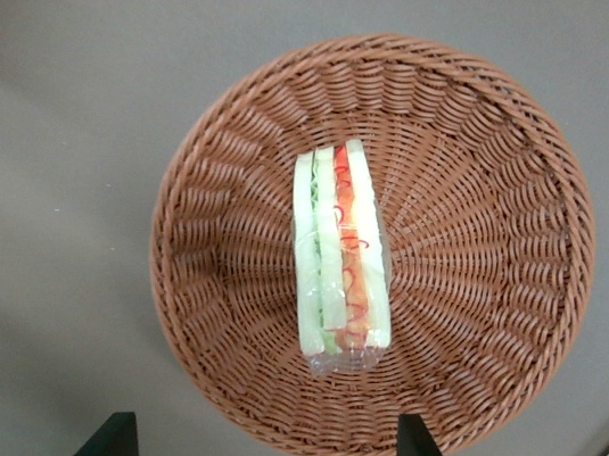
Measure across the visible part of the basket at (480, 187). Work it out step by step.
Actual size ≈ 28.9 cm
Edge pixels: (154, 297), (589, 203)
Apparent size = √((589 - 154)² + (297 - 203)²) = 445 px
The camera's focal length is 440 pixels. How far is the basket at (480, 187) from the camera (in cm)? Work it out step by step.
Depth = focal length · actual size / apparent size = 440 · 28.9 / 445 = 28.6 cm
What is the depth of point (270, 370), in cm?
35.5
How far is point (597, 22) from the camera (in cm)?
30.4
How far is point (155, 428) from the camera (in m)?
0.389
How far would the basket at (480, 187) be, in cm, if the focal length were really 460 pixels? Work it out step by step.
Depth = focal length · actual size / apparent size = 460 · 28.9 / 445 = 29.9 cm
